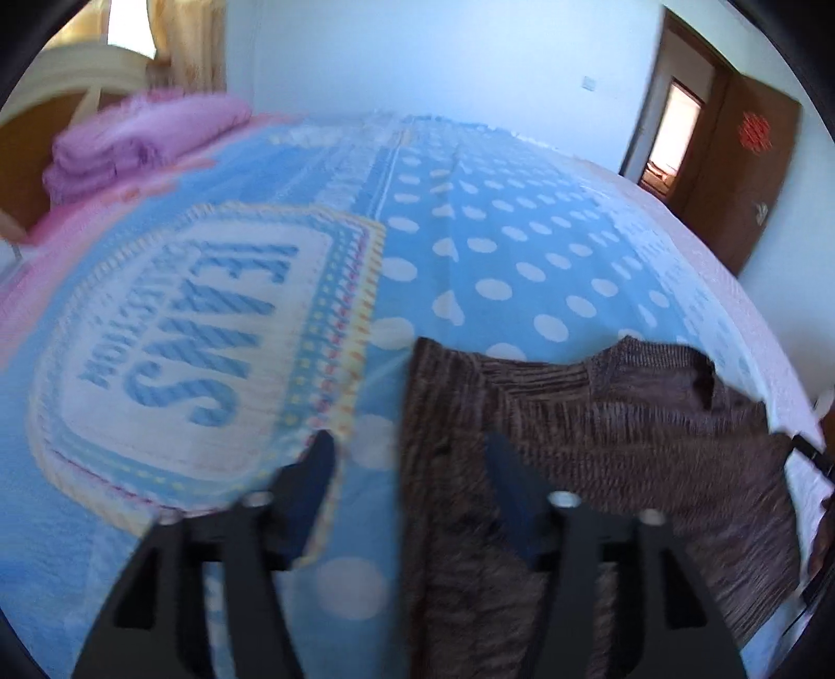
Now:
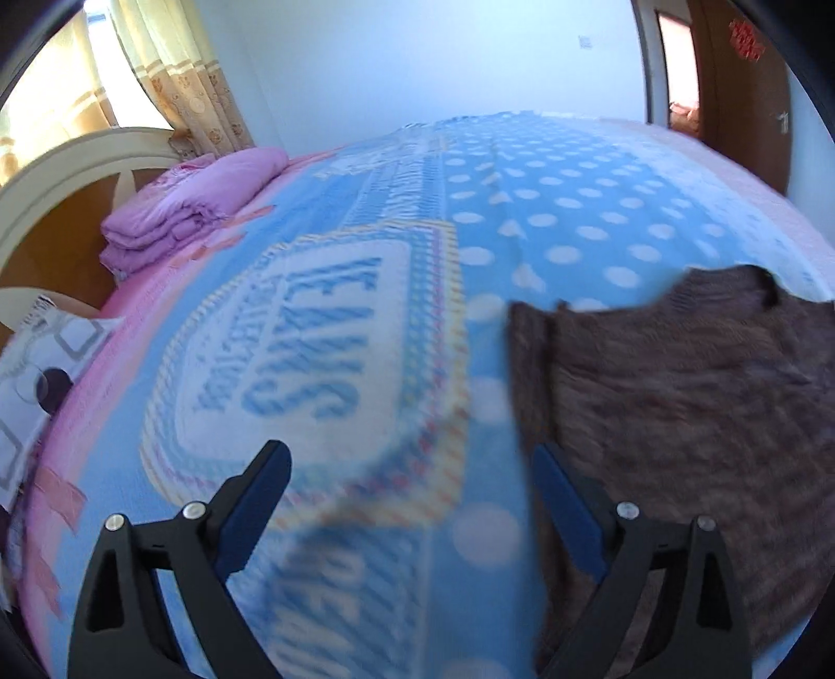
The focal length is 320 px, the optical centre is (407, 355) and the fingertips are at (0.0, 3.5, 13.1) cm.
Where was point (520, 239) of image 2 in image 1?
[452, 261]
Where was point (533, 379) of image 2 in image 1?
[423, 427]
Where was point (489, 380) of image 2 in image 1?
[378, 418]
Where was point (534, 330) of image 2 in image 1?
[437, 372]
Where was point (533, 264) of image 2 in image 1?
[457, 292]
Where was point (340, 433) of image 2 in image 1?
[209, 444]
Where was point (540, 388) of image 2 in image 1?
[429, 439]
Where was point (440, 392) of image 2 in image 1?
[321, 420]
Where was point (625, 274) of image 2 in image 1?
[554, 326]
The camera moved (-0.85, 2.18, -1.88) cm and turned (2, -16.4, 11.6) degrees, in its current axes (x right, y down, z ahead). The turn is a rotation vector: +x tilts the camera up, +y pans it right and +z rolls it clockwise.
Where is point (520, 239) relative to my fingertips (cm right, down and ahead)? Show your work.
In image 1: (452, 261)
Lens distortion: too large to triangulate
Estimated depth ≈ 27.1 cm
Right of the camera ≈ 10.5 cm
Down from the camera ≈ -10.8 cm
From the fingertips = (right, down, depth) − fingertips = (10.5, -10.8, 27.1) − (0.0, 3.5, 13.1) = (10.5, -14.3, 14.0) cm
Would closing now pinch that exact spot? no
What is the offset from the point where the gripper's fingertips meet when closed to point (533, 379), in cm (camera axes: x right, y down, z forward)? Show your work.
In image 1: (423, 427)
Lens distortion: small
Corrected for the turn = (423, 427) rotated by (-2, 16.4, -11.6) degrees = (536, 429)
Disparity in y = 429 − 379 = 50 px
Pixels from centre = 429 − 355 = 74 px
Depth = (focal length × move down − pixels from centre × move ahead) / disparity = (320 × 2.18 − 74 × (-1.88)) / 50 = (697.6 − (-139.12)) / 50 = 836.72 / 50 = 16.7 cm
Right of the camera ≈ 6.9 cm
Down from the camera ≈ 1.3 cm
From the fingertips = (right, down, depth) − fingertips = (6.9, 1.3, 16.7) − (0.0, 3.5, 13.1) = (6.9, -2.2, 3.6) cm
Would closing now pinch that exact spot? no
